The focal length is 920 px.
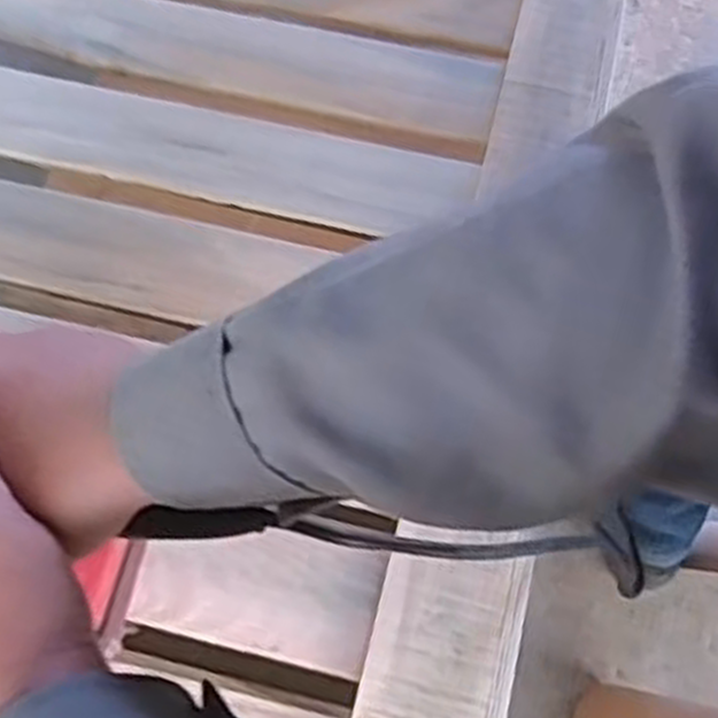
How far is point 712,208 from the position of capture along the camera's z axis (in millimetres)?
259

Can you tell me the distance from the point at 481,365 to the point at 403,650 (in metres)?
0.219

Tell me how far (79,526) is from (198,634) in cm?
15.6

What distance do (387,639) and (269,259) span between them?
21.8 cm

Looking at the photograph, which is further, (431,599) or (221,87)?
(221,87)

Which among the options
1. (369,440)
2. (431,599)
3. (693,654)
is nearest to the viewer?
(369,440)

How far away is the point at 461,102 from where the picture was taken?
22.63 inches

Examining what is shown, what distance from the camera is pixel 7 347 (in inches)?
15.75

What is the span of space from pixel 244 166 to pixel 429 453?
0.308 meters

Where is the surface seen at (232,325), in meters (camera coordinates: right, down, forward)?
(-0.045, -0.014, 0.342)

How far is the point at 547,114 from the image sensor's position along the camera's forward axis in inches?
21.78

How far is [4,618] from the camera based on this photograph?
0.331 meters

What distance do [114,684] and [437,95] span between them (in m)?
0.388

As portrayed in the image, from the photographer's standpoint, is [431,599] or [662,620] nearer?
[431,599]

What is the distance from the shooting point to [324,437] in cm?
32.6

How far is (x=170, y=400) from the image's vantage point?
1.112 feet

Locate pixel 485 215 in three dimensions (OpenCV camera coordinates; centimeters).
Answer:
(4.3, -4.9, 30.4)

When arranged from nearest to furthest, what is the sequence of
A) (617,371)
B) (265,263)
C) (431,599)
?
(617,371)
(431,599)
(265,263)

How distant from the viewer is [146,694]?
13.68 inches

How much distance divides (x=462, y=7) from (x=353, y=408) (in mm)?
390

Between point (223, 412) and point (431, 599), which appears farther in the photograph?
point (431, 599)

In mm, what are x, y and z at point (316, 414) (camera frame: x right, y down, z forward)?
(-13, 17, 322)

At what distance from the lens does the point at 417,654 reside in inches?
18.55
